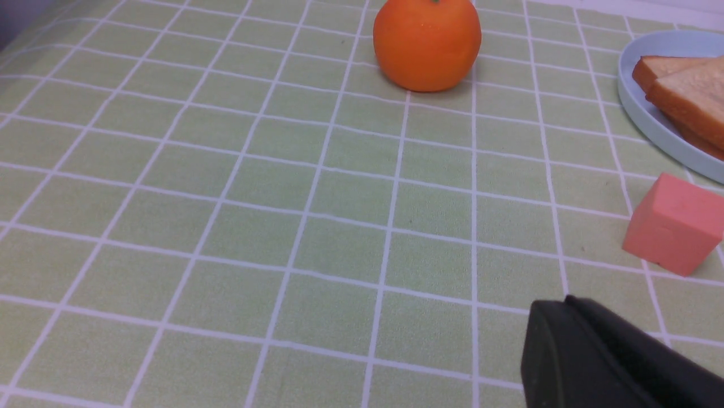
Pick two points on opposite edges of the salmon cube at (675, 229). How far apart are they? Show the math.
Real size ≈ 4.8 cm
Edge pixels: (660, 265), (696, 185)
Size in the image = √((696 - 660)² + (265 - 185)²) = 88 px
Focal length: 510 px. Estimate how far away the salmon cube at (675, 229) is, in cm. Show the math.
Distance = focal length · real size / size in the image = 510 · 4.8 / 88 = 27.8 cm
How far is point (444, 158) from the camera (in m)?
0.329
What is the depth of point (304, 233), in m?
0.279
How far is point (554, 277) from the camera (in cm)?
27.5
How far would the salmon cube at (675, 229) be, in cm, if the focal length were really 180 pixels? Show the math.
Distance = focal length · real size / size in the image = 180 · 4.8 / 88 = 9.8 cm
